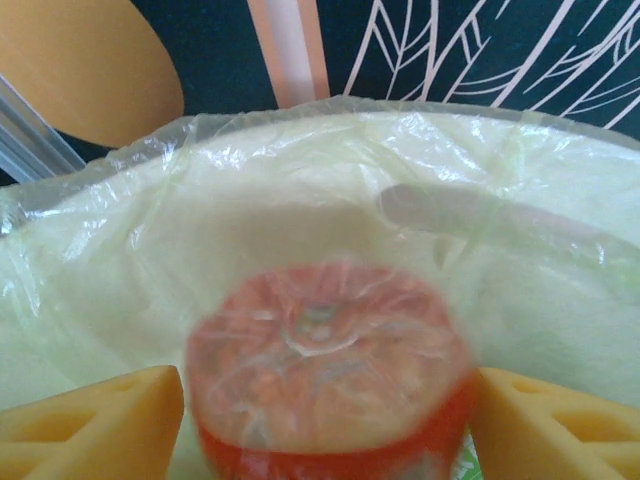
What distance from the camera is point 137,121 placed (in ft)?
1.11

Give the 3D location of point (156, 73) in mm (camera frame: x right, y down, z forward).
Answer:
(-120, -125, 291)

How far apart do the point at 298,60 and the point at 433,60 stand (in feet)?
0.29

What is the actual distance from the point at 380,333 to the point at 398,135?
0.06 metres

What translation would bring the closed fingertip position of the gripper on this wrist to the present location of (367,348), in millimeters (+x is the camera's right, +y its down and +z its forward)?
(10, -9, 1)

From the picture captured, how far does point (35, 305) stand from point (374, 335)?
11.2cm

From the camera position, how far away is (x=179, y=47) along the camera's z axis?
270 mm

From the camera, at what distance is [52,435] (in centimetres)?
7.1

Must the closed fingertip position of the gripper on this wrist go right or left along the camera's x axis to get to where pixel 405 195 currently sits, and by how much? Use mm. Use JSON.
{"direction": "right", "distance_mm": 28}

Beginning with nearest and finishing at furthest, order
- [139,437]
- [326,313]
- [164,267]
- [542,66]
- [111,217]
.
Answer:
1. [139,437]
2. [326,313]
3. [111,217]
4. [164,267]
5. [542,66]

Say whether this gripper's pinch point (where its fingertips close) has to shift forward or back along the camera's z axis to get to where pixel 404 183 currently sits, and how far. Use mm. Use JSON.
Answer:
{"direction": "forward", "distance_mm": 35}

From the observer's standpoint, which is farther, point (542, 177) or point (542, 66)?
point (542, 66)

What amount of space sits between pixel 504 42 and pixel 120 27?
0.25 m

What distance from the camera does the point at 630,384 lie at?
12.6 centimetres

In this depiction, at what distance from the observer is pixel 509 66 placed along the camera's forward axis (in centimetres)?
25.2

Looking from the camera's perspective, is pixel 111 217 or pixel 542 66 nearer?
pixel 111 217

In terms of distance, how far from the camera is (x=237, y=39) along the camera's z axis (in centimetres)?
26.0

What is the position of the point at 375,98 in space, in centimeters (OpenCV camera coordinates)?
(4.2, -10.4, 28.6)

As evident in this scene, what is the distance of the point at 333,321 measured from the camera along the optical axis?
99 mm

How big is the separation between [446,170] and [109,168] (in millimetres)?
101

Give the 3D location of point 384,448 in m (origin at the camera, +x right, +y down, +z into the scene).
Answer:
(0.014, 0.044, 0.083)

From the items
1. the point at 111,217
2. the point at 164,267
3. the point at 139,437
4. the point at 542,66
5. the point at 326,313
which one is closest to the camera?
the point at 139,437

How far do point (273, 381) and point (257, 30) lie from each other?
0.770 feet

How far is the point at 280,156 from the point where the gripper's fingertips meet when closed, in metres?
0.07

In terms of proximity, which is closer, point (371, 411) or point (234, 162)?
point (371, 411)

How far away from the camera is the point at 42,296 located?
13.0cm

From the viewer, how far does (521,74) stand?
0.837 ft
